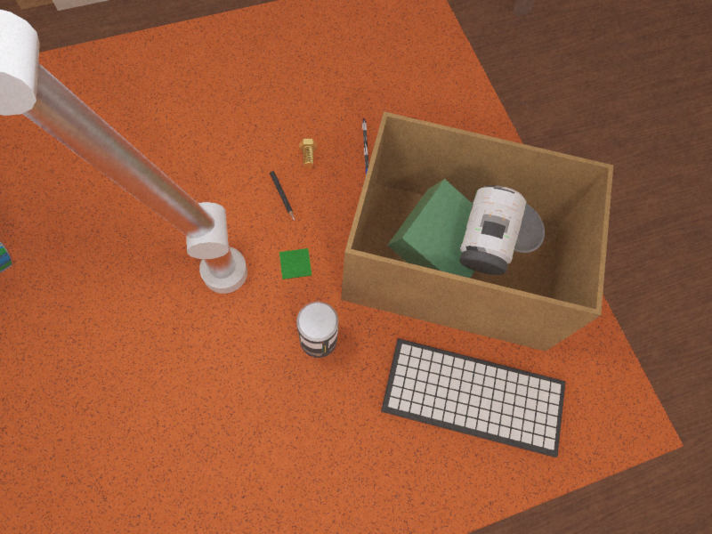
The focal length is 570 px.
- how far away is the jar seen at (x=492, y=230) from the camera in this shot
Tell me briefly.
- Roughly 841 millimeters from the viewpoint.
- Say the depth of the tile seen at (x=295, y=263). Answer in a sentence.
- It's about 1055 millimeters away.
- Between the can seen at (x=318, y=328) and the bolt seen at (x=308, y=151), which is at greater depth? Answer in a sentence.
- The bolt is more distant.
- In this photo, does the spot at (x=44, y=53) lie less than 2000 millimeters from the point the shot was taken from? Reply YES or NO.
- YES
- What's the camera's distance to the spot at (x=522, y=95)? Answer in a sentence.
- It's 2286 millimeters away.
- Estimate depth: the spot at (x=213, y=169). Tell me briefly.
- 1124 millimeters or so.
